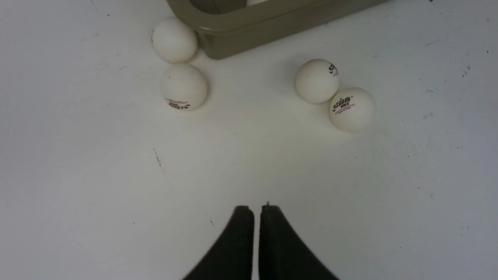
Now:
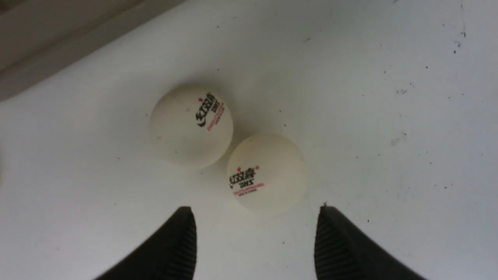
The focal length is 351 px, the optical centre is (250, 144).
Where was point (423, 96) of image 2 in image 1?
[442, 96]
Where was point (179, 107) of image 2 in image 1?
[317, 63]
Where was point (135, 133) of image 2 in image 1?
[280, 87]
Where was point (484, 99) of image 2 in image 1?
[481, 104]
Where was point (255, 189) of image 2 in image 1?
[350, 107]
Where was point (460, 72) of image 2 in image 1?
[466, 87]
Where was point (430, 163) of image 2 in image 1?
[447, 132]
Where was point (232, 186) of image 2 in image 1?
[334, 109]
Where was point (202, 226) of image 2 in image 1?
[311, 138]
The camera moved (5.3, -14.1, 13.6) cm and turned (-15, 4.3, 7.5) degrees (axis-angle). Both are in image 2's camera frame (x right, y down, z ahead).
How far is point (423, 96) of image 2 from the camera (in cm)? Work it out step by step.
Match in image 1: (442, 96)
Lens distortion: small
With the camera's turn undone = (442, 96) rotated by (15, -4.3, -7.5) degrees = (409, -24)
Shift in y = -24 − 96 = -120 px
Pixels from centre = -24 − 144 = -168 px
Depth = (focal length × move down − pixels from centre × move ahead) / shift = (351 × (-14.1) − (-168) × 13.6) / (-120) = (-4949.1 − (-2284.8)) / (-120) = -2664.3 / (-120) = 22.2 cm
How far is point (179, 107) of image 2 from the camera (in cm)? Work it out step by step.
Match in image 1: (317, 63)
Lens distortion: small
With the camera's turn undone = (317, 63) rotated by (15, -4.3, -7.5) degrees = (277, -48)
Shift in y = -48 − 107 = -155 px
Pixels from centre = -48 − 144 = -192 px
Depth = (focal length × move down − pixels from centre × move ahead) / shift = (351 × (-14.1) − (-192) × 13.6) / (-155) = (-4949.1 − (-2611.2)) / (-155) = -2337.9 / (-155) = 15.1 cm
